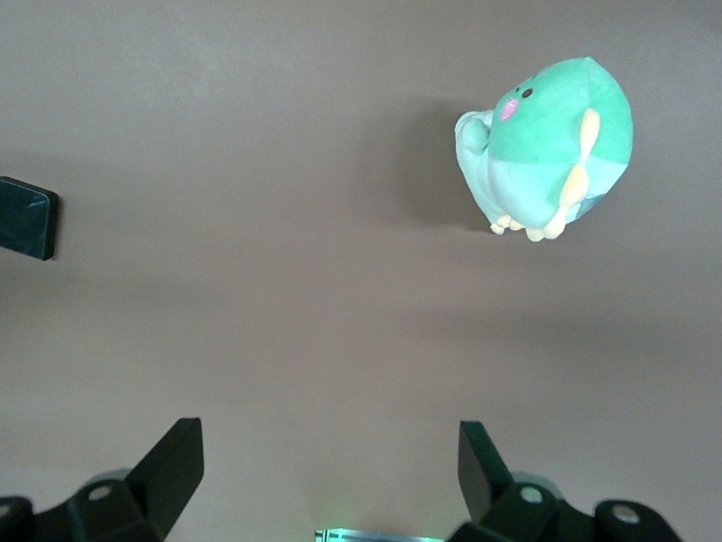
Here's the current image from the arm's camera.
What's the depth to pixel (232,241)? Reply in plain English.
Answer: 52.2 centimeters.
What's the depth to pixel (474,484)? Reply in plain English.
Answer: 13.0 centimeters.
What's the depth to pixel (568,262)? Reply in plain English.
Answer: 51.3 centimeters.
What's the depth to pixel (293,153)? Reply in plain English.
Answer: 48.9 centimeters.
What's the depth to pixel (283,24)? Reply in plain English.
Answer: 45.2 centimeters.
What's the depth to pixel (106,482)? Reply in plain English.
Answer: 12.0 centimeters.
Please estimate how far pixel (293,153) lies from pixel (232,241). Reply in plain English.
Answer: About 12.8 centimeters.
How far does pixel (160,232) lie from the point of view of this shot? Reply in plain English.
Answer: I'd say 52.2 centimeters.
